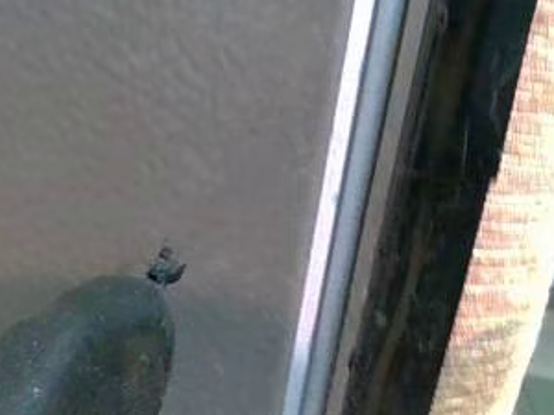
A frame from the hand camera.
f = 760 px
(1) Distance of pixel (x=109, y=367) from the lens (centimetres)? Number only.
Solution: 8.0
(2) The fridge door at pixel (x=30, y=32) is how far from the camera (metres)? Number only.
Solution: 0.102
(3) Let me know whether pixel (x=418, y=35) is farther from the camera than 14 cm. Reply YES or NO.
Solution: NO
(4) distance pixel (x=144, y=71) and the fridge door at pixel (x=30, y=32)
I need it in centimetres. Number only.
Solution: 1.5
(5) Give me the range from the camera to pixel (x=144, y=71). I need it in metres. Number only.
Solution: 0.103
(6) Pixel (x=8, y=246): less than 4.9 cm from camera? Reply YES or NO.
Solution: NO
